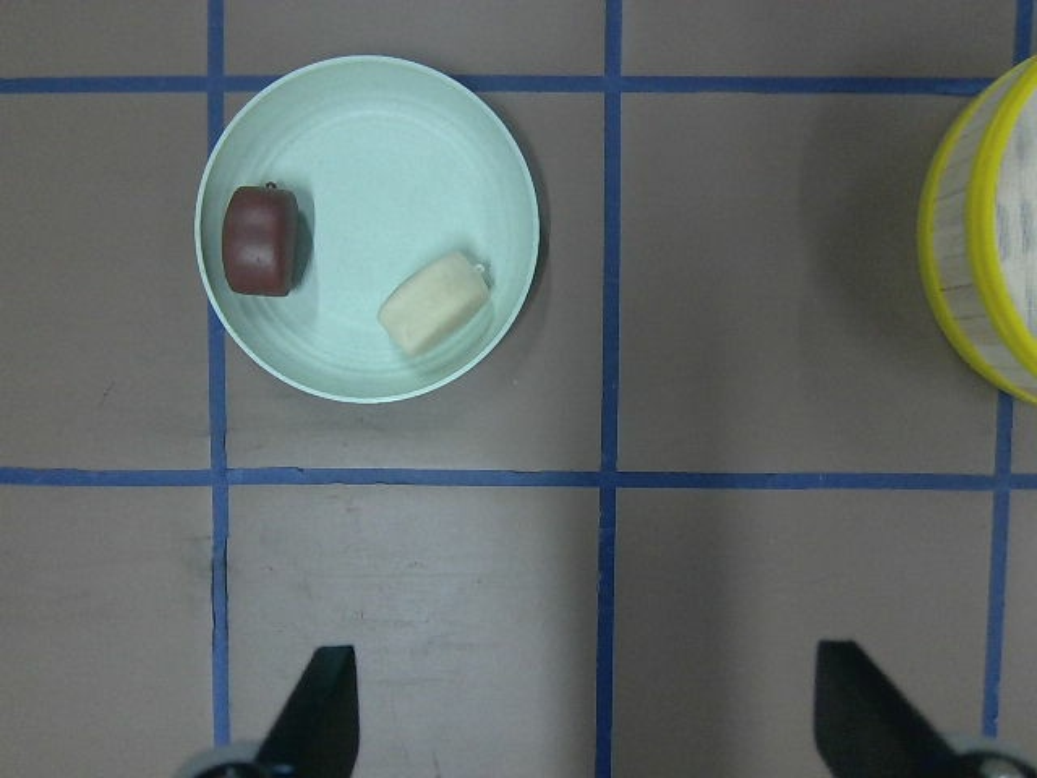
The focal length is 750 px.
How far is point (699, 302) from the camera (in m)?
0.456
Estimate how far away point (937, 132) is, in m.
0.448
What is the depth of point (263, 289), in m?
0.429
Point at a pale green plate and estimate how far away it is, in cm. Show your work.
Location: (405, 170)
Edge pixels: (351, 57), (382, 400)
Apparent size = √((382 - 351)² + (400 - 57)²) = 344 px
True size ≈ 19.7 cm
Depth = focal length × true size / apparent size = 750 × 19.7 / 344 = 43.0 cm
